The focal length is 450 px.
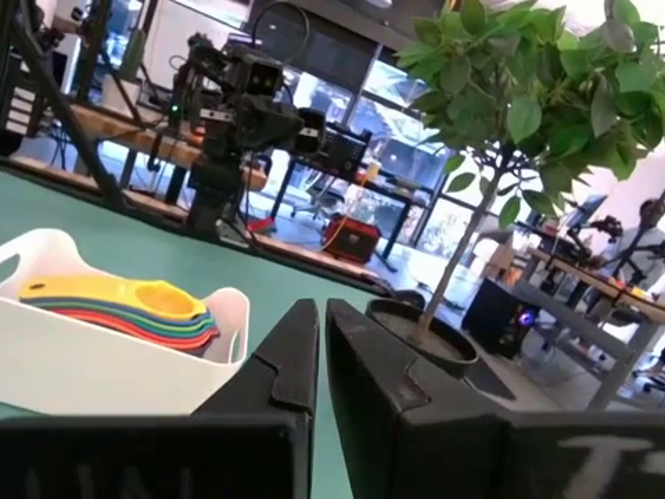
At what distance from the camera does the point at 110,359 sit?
284 mm

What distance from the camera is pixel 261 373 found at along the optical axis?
0.227ft

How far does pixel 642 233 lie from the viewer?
339.2 cm

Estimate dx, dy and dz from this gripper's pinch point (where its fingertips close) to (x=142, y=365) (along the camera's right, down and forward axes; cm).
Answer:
(-12.5, 5.9, 17.9)

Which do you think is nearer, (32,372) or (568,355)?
(32,372)

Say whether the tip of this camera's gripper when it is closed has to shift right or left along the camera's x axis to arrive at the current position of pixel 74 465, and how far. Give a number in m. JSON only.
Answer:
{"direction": "left", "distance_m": 0.019}

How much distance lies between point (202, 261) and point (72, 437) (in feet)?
1.926

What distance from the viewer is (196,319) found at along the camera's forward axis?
12.89 inches

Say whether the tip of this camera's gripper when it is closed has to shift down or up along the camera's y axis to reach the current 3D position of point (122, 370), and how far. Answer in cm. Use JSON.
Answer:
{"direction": "down", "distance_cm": 6.3}

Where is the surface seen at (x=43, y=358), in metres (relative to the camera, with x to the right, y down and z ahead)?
(-0.188, 0.071, 0.275)

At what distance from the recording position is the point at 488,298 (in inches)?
139.57

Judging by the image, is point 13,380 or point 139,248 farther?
point 139,248

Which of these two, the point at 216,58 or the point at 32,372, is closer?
the point at 32,372

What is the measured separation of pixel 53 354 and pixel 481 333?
11.431ft

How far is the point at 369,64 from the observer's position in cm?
391.0

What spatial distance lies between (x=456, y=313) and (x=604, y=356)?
99.3 centimetres

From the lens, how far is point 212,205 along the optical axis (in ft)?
2.340

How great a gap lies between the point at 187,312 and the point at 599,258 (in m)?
3.693

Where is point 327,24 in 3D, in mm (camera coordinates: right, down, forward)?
(-49, -1920, 3855)

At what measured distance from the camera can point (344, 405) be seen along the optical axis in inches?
3.33

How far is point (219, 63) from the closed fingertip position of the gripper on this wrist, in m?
0.505

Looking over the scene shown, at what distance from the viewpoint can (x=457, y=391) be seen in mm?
65

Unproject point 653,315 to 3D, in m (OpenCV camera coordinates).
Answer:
(1.927, 0.398, 2.938)

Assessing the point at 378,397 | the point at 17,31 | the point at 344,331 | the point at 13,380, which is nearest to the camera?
the point at 378,397

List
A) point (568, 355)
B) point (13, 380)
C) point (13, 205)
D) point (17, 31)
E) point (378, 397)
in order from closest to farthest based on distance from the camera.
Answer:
point (378, 397) → point (13, 380) → point (13, 205) → point (17, 31) → point (568, 355)

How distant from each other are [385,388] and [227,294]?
0.361 meters

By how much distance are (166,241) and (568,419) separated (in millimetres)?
623
